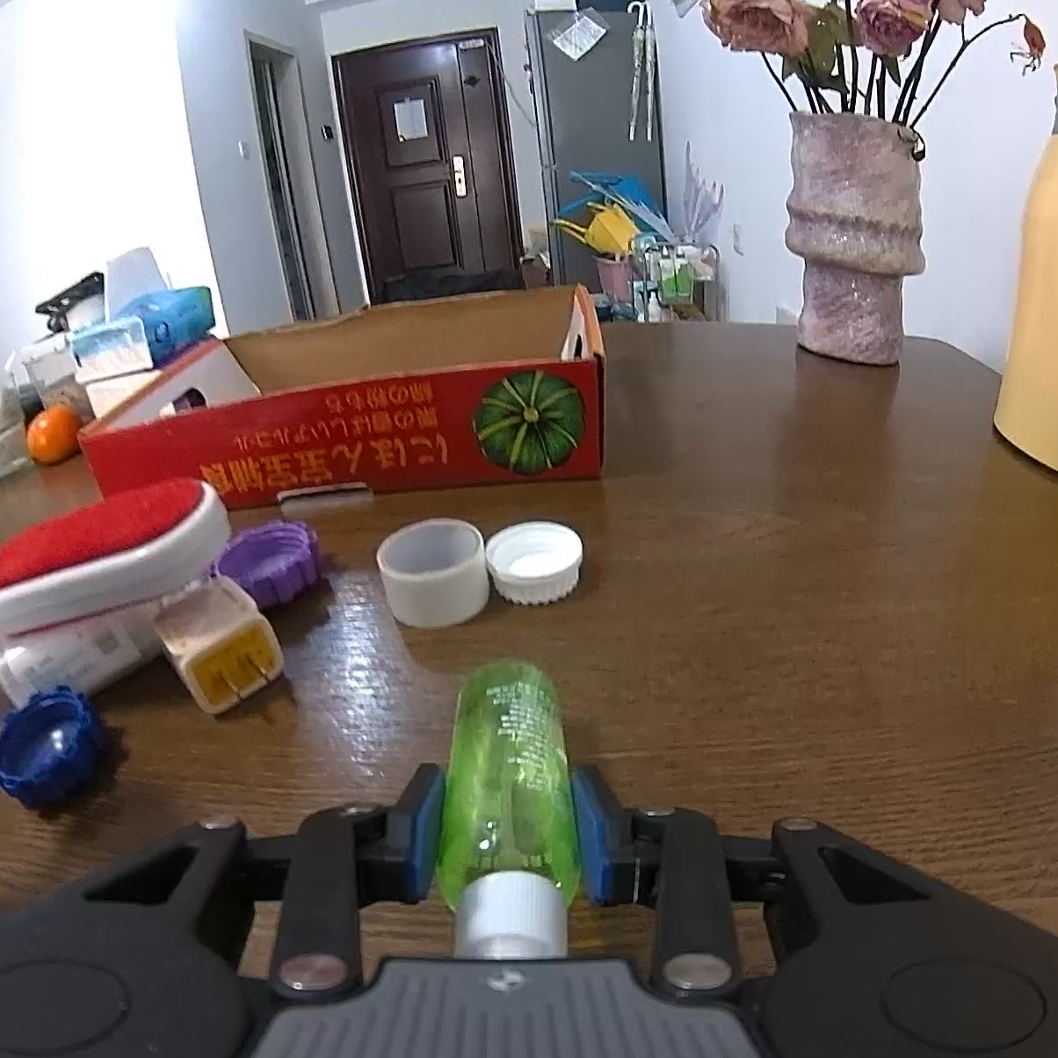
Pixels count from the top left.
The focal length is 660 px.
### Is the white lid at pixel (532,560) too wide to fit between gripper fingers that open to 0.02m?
Yes.

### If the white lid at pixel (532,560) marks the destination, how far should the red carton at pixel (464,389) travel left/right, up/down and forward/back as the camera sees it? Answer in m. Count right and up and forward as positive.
+0.033, -0.094, -0.050

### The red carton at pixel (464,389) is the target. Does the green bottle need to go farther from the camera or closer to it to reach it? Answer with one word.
farther

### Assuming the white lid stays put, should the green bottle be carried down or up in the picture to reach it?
up

